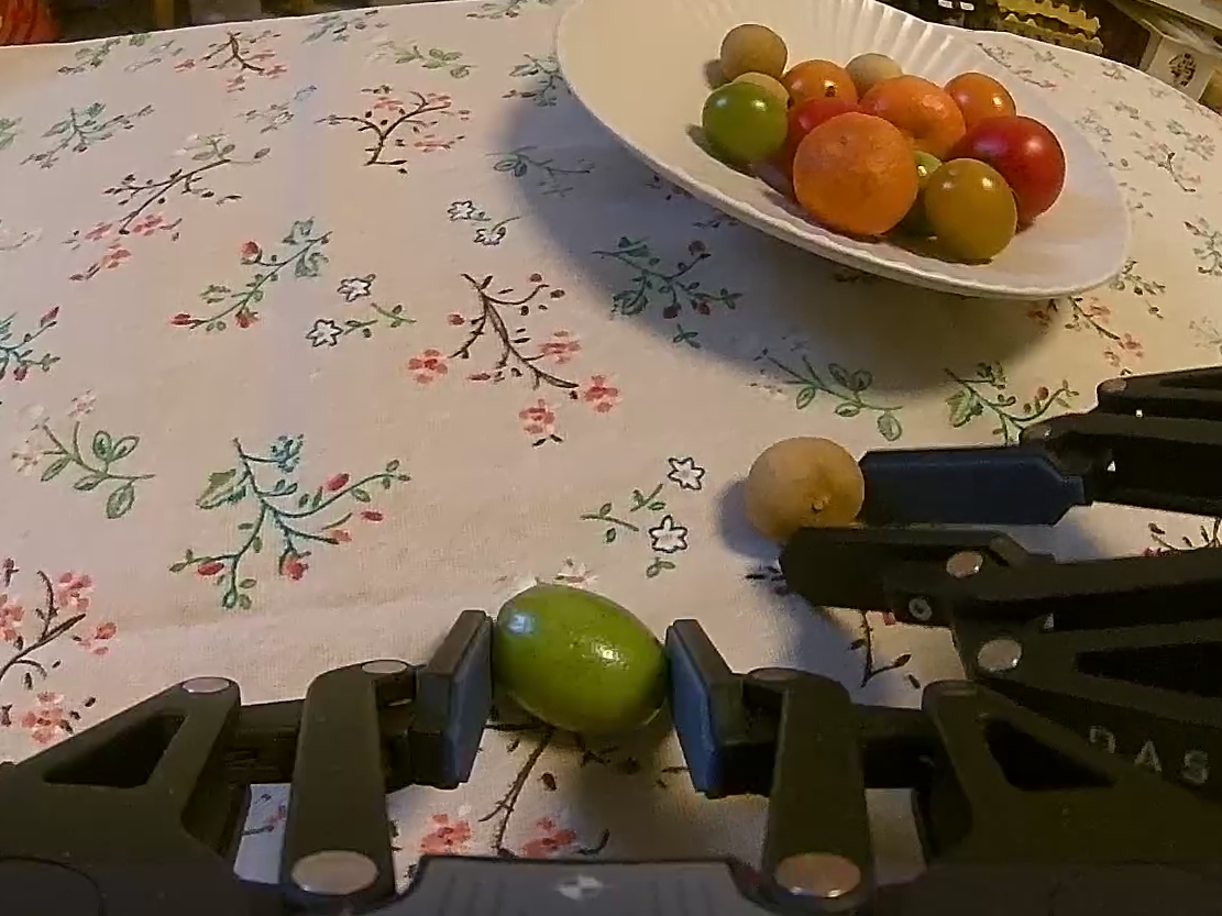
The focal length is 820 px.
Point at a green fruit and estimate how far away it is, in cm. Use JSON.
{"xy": [575, 659], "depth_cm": 14.3}
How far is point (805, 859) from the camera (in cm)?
6.0
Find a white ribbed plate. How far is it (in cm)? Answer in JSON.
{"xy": [636, 44], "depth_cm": 26.7}
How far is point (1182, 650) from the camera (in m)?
0.090
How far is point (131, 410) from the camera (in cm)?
19.1
